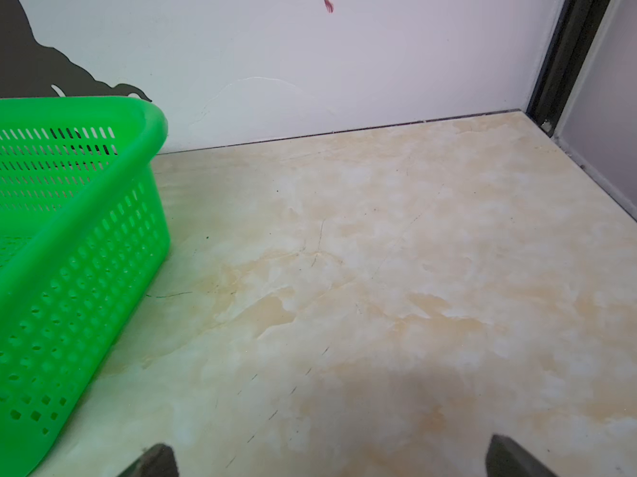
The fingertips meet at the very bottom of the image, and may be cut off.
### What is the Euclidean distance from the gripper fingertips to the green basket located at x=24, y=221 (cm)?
Approx. 36.9 cm

